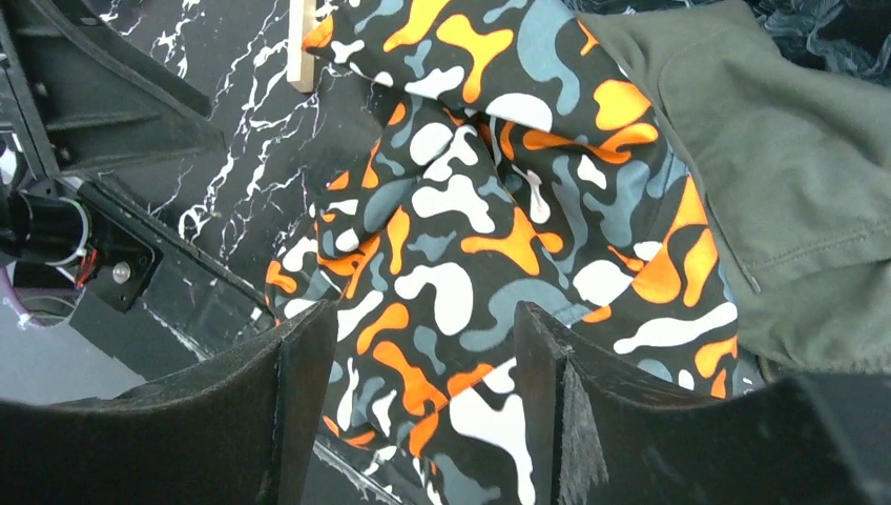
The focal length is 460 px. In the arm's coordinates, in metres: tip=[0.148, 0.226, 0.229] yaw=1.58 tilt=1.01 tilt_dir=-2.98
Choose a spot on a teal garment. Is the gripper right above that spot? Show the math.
Teal garment: at (778, 126)
Going straight down, the gripper lands at: (466, 311)
Error right in the image ≈ 0.164 m
Error up in the image ≈ 0.096 m
Image right, in the arm's axes = (cos(yaw), sin(yaw)) = (cos(1.58), sin(1.58)) = (-0.009, 1.000)
Image up, in the arm's axes = (-sin(yaw), cos(yaw)) = (-1.000, -0.009)
Move = error right × image right + error up × image up = 0.164 × (-0.009, 1.000) + 0.096 × (-1.000, -0.009) = (-0.097, 0.163) m
Target = tip + move = (0.148, 0.226) + (-0.097, 0.163) = (0.051, 0.389) m
Length of the move = √((-0.097)² + 0.163²) = 0.190 m
Lined up (within 0.02 m)? 0.190 ≥ 0.02, so no
